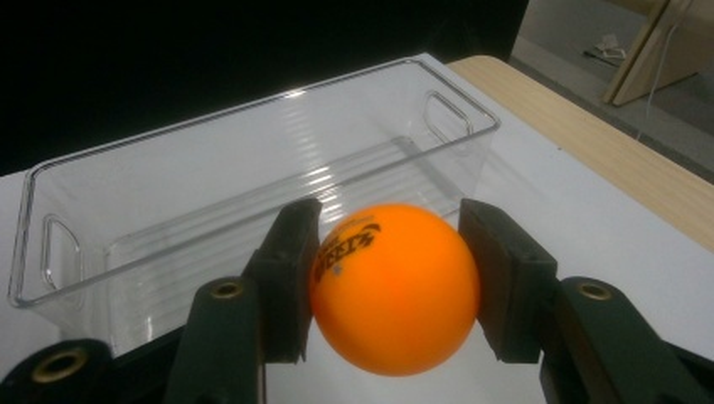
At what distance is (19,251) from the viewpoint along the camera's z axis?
0.169m

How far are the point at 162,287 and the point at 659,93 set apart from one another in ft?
6.502

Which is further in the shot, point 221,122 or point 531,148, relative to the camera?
point 531,148

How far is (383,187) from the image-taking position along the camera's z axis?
0.208m

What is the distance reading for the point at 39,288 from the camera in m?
0.168

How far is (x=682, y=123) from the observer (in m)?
1.403

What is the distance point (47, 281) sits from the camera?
17.5 cm

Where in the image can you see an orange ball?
(393, 285)

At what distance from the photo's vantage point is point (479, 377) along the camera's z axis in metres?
0.193

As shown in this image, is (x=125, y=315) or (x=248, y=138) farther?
(x=248, y=138)

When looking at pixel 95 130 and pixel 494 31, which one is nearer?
pixel 95 130

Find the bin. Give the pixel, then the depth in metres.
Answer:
(253, 169), 0.279 metres

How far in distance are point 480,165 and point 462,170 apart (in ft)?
0.053

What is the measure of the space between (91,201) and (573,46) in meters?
2.183

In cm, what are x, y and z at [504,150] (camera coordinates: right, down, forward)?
(12.6, -4.4, 31.1)

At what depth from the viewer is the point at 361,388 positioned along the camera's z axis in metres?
0.191

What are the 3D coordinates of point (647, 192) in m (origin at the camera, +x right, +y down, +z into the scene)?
(0.243, -0.008, 0.303)

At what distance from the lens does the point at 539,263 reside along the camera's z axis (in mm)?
68

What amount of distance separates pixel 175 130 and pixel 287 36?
72.0cm
